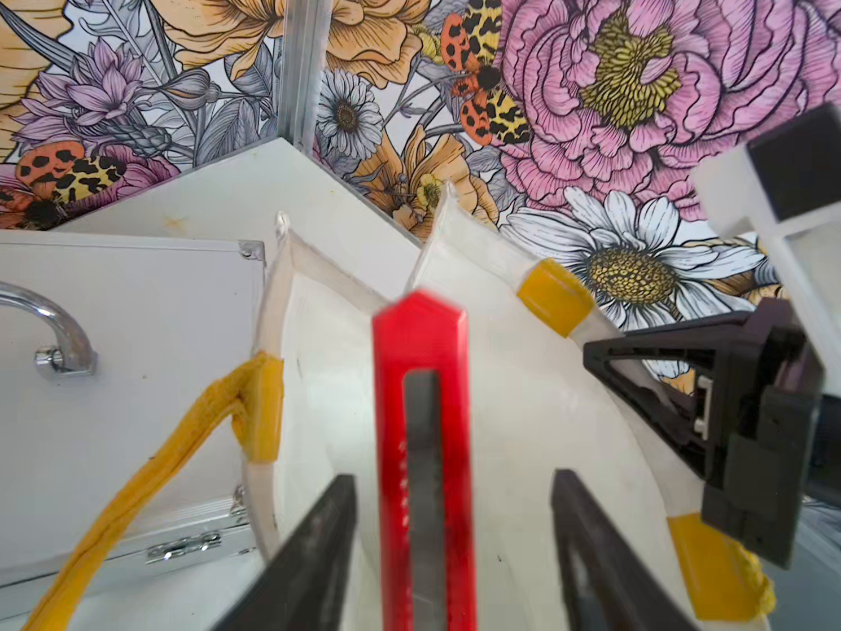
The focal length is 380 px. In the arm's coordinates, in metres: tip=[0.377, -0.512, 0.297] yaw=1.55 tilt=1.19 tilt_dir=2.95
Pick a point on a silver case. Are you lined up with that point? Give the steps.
Silver case: pixel (74, 383)
Spot straight below the gripper: (458, 496)
Error right in the image ≈ -0.143 m
Error up in the image ≈ 0.059 m
Image right, in the arm's axes = (cos(yaw), sin(yaw)) = (cos(1.55), sin(1.55)) = (0.021, 1.000)
Image up, in the arm's axes = (-sin(yaw), cos(yaw)) = (-1.000, 0.021)
Move = error right × image right + error up × image up = -0.143 × (0.021, 1.000) + 0.059 × (-1.000, 0.021) = (-0.062, -0.142) m
New position = tip + move = (0.377, -0.512) + (-0.062, -0.142) = (0.315, -0.654) m
Distance to move = √((-0.062)² + (-0.142)²) = 0.155 m
Lined up (within 0.02 m)? 0.155 ≥ 0.02, so no
